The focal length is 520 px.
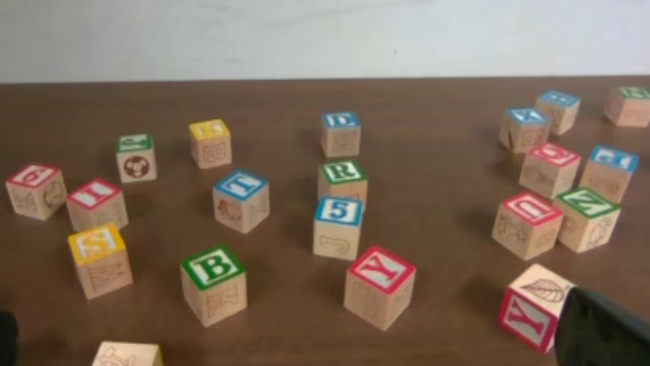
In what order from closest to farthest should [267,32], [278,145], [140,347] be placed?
[140,347]
[278,145]
[267,32]

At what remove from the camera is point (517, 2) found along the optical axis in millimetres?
587

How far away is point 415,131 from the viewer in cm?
51.6

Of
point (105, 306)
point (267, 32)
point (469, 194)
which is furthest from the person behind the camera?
point (267, 32)

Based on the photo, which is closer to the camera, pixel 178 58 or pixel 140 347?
pixel 140 347

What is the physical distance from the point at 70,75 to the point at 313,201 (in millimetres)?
369

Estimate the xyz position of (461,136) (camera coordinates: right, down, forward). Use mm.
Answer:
(130, -46, 510)

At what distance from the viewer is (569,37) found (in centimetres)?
61.7

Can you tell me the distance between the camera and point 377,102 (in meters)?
0.564

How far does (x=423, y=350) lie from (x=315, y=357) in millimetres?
61

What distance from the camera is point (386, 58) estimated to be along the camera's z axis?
24.00 inches

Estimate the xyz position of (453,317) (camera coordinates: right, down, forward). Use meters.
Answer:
(0.076, 0.080, 0.324)

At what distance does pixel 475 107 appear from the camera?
565 millimetres

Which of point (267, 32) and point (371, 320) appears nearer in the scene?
point (371, 320)

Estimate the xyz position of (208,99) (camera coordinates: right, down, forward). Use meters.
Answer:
(-0.129, -0.093, 0.558)

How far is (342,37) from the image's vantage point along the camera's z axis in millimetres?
590

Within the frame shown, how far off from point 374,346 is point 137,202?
0.215m

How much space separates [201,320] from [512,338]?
0.180 meters

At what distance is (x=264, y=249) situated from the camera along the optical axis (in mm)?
364

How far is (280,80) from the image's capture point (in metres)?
0.606

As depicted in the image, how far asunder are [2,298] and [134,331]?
0.309 feet

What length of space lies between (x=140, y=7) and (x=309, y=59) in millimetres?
201

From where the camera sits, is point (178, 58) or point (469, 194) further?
point (178, 58)
